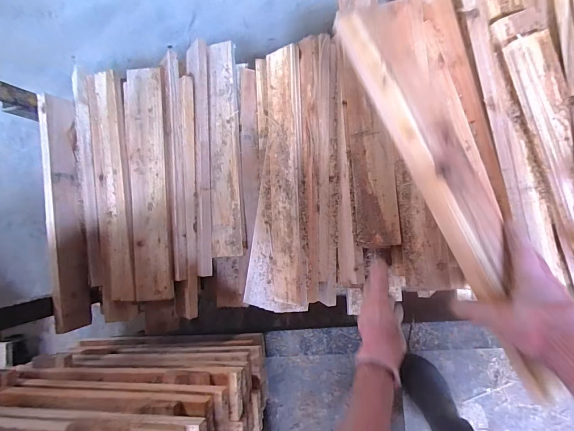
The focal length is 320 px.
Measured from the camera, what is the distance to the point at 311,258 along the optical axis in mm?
618

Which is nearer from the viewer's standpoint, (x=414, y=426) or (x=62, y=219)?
(x=62, y=219)

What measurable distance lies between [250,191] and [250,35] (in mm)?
546

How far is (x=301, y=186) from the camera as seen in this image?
2.021ft

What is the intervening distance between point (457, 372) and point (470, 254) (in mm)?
593

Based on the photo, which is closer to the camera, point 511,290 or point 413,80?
point 511,290

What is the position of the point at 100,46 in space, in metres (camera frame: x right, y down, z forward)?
(-0.610, -0.556, 1.116)

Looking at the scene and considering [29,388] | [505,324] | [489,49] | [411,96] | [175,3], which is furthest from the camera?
[175,3]

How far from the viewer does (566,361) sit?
28.9 cm

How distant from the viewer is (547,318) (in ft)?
1.013

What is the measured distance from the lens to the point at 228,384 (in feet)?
1.682

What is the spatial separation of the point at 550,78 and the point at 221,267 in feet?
2.242

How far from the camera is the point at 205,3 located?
3.397ft

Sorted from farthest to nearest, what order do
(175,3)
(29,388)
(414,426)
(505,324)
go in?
(175,3), (414,426), (29,388), (505,324)

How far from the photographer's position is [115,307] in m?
0.710

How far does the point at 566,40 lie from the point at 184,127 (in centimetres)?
69.4

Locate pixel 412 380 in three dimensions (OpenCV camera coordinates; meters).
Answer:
(0.305, 0.399, 0.764)

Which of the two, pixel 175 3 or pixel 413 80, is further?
pixel 175 3

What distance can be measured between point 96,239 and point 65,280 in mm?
98

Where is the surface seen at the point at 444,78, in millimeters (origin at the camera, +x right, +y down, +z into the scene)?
(269, -233, 536)

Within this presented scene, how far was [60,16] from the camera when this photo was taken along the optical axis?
45.26 inches

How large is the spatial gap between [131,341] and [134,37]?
932 mm

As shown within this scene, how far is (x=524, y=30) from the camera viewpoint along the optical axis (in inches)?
18.97
